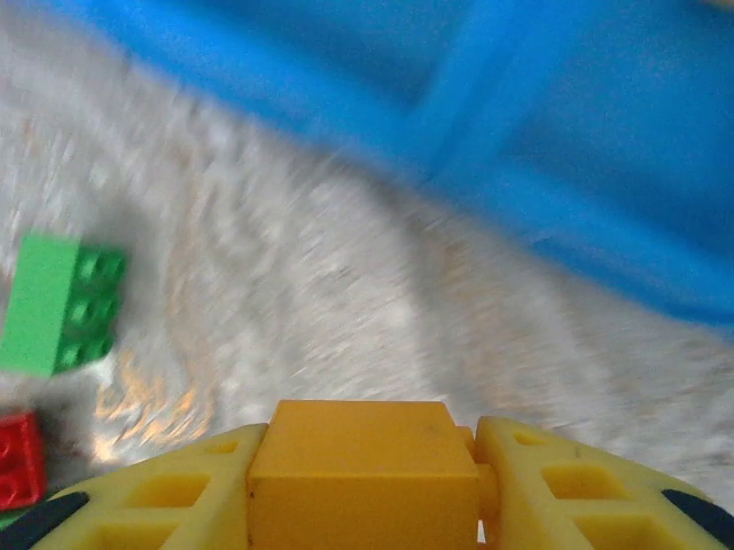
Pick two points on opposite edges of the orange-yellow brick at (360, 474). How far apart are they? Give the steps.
Physical size: about 3.7 cm
Opposite edges: (248, 474), (478, 474)
Apparent size = 478 - 248 = 230 px
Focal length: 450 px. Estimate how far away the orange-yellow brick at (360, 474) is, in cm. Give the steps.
Distance from the camera = focal length * physical size / apparent size = 450 * 3.7 / 230 = 7.2 cm
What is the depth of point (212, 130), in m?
0.19
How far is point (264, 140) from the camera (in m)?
0.19
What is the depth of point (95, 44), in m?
0.18
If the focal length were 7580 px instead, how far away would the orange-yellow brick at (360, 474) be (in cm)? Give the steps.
Distance from the camera = focal length * physical size / apparent size = 7580 * 3.7 / 230 = 121.9 cm
